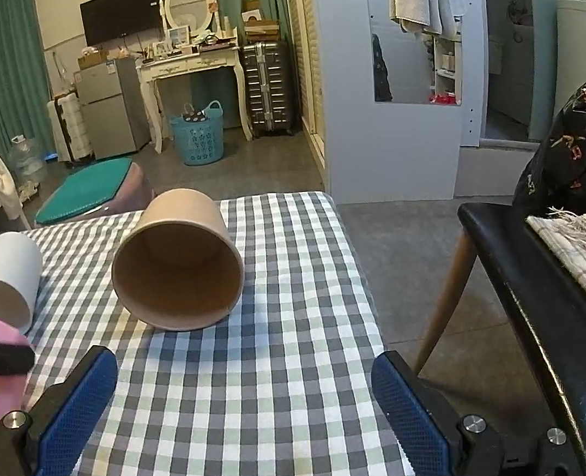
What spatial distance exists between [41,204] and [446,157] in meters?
2.476

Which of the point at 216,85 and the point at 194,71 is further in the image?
the point at 216,85

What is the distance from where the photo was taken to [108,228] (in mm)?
365

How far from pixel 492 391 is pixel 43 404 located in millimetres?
926

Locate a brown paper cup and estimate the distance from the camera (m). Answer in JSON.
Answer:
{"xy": [177, 261], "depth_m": 0.277}

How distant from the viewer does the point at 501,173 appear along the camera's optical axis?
141.4 centimetres

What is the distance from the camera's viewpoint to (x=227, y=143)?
238.6cm

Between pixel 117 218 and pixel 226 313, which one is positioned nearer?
pixel 226 313

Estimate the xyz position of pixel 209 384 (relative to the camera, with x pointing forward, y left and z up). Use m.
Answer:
(0.190, 0.050, -0.091)

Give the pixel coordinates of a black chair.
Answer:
[535, 304]

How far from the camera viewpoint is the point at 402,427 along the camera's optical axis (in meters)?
0.085

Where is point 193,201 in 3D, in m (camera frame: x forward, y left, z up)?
(0.238, 0.072, 0.027)

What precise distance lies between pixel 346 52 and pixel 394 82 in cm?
24.4

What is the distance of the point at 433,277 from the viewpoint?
105.3 cm

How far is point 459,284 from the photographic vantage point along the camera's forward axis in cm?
52.9

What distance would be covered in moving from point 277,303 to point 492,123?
1.951m

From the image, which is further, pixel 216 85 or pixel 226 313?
pixel 216 85

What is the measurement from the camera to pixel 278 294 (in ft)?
0.837

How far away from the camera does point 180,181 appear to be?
6.104 ft
